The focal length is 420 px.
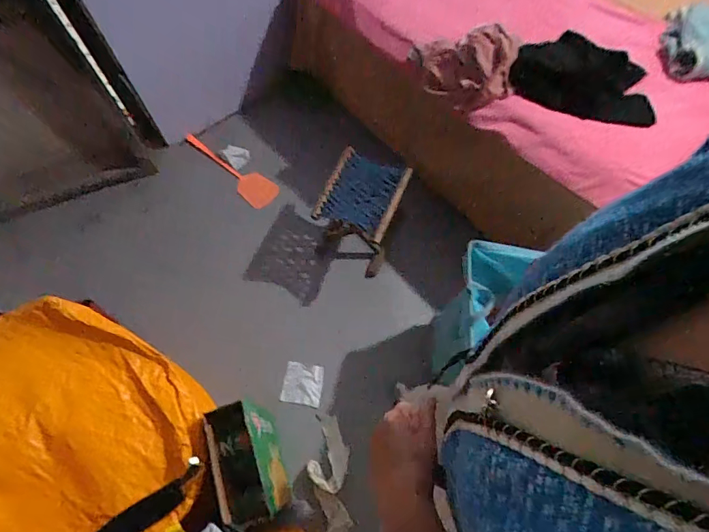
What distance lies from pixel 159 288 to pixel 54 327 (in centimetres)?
76.1

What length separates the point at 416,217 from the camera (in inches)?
56.65

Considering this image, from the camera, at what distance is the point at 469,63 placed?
1.104m

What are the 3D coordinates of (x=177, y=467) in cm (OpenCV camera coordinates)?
(-38.4, 43.7, 90.3)

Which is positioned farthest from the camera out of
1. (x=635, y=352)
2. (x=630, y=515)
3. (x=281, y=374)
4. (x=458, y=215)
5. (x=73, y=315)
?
(x=281, y=374)

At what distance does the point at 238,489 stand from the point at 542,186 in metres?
1.324

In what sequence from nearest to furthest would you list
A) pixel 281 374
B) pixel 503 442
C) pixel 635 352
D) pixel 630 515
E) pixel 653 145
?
pixel 630 515
pixel 635 352
pixel 503 442
pixel 653 145
pixel 281 374

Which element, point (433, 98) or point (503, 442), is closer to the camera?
point (503, 442)

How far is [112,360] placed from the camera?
0.998 meters

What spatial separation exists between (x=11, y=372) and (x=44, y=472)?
0.230 meters

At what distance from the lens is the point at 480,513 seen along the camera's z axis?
25.0cm

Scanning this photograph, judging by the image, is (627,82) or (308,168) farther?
(308,168)

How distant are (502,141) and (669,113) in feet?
1.391

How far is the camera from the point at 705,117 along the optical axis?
1.121 m

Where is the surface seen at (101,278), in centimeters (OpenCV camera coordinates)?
(-102.7, 5.1, 169.3)

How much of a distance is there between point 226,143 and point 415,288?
925mm

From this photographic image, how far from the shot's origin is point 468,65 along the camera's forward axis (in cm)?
110.3

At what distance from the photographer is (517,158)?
1326mm

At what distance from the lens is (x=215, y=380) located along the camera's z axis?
6.009 ft

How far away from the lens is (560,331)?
10.29 inches

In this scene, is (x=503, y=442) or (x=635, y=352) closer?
(x=635, y=352)

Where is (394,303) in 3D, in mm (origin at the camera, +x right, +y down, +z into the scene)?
(158, 150, 1654)

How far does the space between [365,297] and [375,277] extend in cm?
12.3
